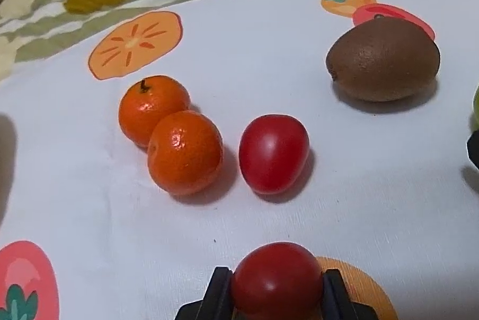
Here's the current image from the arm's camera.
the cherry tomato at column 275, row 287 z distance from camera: 10.3cm.
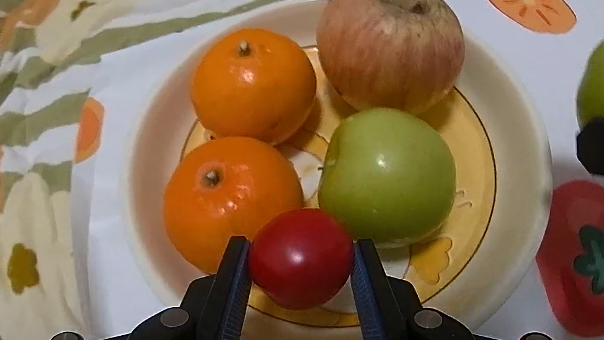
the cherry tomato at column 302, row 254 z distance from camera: 10.4cm.
